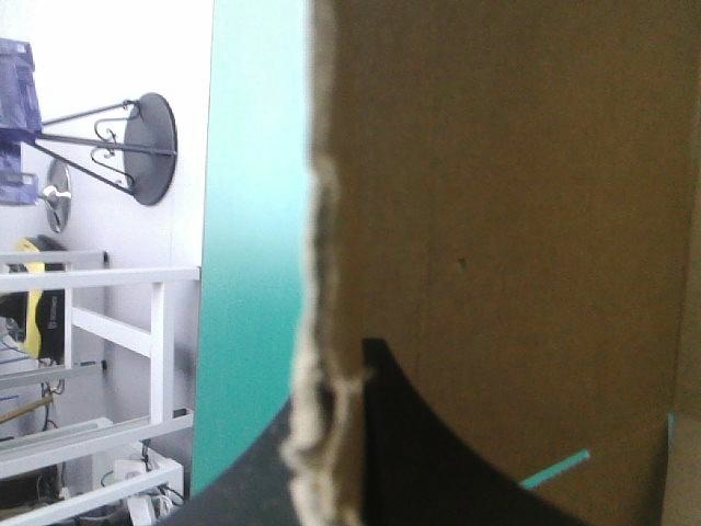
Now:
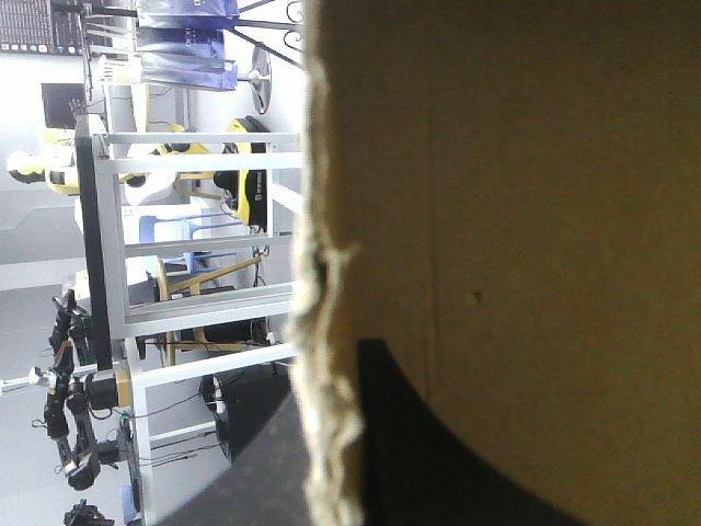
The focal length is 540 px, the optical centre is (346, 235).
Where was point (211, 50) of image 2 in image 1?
[5, 164]
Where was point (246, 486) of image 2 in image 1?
on the gripper
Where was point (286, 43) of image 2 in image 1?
[93, 159]
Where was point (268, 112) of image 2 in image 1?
[66, 230]
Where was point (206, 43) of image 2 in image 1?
[1, 156]
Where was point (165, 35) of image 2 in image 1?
out of view
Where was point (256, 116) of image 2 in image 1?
[51, 235]
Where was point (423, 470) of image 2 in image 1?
on the gripper
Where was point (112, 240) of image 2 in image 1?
out of view
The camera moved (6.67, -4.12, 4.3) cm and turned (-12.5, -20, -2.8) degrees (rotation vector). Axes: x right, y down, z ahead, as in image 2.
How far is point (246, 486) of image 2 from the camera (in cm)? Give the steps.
Same point in image 1: it moves with the camera, so can't triangulate
Depth ≈ 6.7 cm
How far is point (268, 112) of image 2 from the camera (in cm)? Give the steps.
Same point in image 1: (66, 230)
Lens distortion: small
With the camera's turn undone = (66, 230) rotated by (12.5, 20, 2.8) degrees = (275, 108)
Parallax in x = 275 - 268 = 7 px, too small to triangulate
Depth ≈ 359.0 cm
